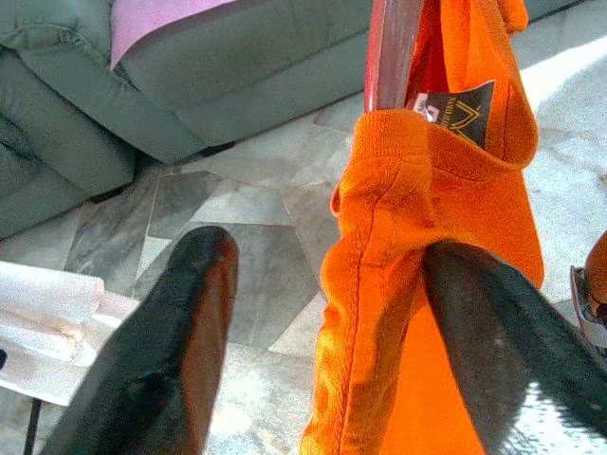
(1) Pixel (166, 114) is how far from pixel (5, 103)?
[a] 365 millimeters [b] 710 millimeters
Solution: a
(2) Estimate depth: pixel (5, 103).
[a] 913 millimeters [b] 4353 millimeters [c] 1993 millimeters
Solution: a
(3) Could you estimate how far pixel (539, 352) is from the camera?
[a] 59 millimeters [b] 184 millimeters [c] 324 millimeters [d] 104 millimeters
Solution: a
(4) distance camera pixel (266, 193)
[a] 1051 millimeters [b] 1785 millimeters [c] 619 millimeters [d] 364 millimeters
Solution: a
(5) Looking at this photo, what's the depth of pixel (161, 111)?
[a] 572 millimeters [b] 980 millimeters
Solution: b
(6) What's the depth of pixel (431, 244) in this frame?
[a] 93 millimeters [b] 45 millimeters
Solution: a
